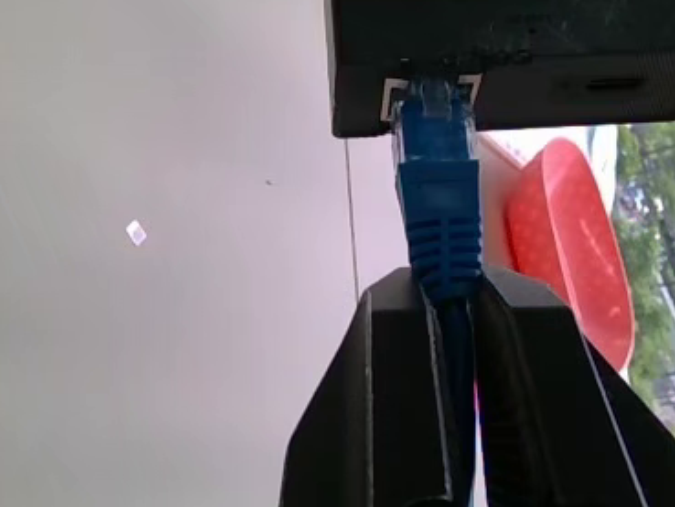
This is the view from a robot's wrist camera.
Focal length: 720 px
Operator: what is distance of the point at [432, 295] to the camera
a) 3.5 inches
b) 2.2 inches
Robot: a
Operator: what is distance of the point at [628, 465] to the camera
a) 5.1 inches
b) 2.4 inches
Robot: b
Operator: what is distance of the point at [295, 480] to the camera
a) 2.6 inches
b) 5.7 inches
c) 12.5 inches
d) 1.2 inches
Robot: a
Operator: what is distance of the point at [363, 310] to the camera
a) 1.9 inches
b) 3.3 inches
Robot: b
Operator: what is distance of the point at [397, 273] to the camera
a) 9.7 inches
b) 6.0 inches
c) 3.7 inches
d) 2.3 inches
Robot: c
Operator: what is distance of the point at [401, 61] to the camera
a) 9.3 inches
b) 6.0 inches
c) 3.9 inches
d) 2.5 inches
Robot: c
